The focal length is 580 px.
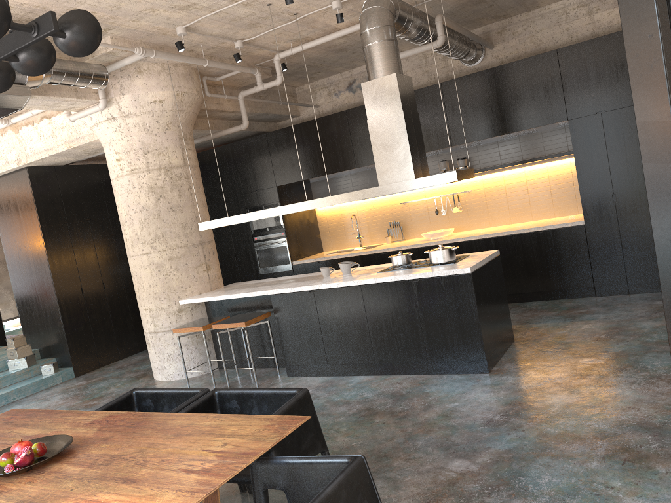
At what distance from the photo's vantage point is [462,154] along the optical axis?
28.4 ft

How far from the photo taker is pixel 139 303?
7.10m

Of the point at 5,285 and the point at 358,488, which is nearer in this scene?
the point at 358,488

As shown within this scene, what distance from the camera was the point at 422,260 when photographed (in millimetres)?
6158

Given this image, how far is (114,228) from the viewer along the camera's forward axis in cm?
910

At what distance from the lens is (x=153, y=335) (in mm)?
7010

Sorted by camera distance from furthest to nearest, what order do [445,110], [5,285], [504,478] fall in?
[5,285] → [445,110] → [504,478]

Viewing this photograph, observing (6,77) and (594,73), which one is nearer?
(6,77)

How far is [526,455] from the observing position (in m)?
3.48

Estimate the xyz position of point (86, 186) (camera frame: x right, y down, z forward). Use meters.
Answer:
(-3.75, -0.98, 8.77)

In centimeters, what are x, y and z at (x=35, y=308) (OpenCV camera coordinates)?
(-434, 82, 841)

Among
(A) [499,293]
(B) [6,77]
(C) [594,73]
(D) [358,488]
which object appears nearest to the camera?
(D) [358,488]

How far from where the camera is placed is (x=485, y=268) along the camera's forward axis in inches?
211

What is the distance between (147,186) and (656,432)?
559 cm

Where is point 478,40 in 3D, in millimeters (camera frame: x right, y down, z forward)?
(1857, -2745, 7572)

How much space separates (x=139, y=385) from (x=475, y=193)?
17.6 ft

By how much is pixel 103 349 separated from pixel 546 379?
6.53m

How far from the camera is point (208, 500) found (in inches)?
105

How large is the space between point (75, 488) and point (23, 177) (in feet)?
22.5

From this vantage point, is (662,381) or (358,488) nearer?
(358,488)

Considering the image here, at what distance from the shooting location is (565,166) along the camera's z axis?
7981 millimetres

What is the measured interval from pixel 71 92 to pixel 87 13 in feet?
14.1

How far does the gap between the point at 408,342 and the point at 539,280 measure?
2.83 m
